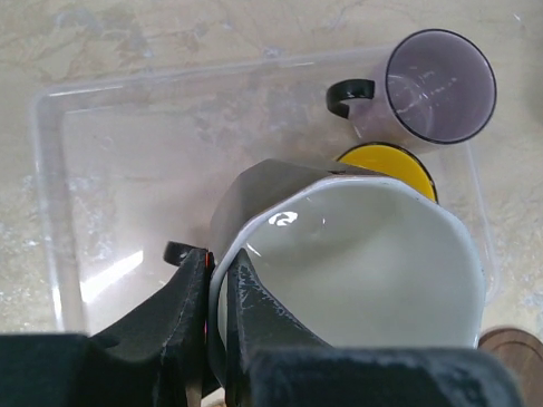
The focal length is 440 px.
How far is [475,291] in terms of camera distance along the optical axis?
0.13 meters

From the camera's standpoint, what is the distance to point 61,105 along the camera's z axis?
358mm

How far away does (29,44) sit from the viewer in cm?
35.6

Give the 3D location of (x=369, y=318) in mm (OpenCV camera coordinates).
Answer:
(35, 41, 159)

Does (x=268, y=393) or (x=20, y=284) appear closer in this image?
(x=268, y=393)

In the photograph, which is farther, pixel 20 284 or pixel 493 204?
pixel 493 204

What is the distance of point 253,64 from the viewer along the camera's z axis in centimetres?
39.1

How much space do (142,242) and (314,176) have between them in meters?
0.27

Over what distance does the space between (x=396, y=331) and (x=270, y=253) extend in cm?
5.6

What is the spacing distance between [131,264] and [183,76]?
171mm

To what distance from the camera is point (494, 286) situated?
0.42m

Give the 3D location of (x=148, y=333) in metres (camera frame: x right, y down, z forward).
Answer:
(-0.022, 0.023, 0.076)

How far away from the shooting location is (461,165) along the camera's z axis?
42.1cm

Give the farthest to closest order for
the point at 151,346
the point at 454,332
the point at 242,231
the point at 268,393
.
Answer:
the point at 454,332 > the point at 242,231 > the point at 151,346 > the point at 268,393

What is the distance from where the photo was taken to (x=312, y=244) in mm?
177

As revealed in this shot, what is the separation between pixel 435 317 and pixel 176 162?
0.908 ft

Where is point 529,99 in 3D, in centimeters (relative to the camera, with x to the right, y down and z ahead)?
(25.5, -10.3, 44.0)

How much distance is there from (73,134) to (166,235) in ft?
0.39

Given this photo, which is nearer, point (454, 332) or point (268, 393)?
point (268, 393)

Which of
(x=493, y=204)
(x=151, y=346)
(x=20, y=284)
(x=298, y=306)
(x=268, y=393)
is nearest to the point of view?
(x=268, y=393)

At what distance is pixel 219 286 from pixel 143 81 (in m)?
0.30

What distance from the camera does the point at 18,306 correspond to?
1.123 ft

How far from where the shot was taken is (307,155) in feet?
1.30
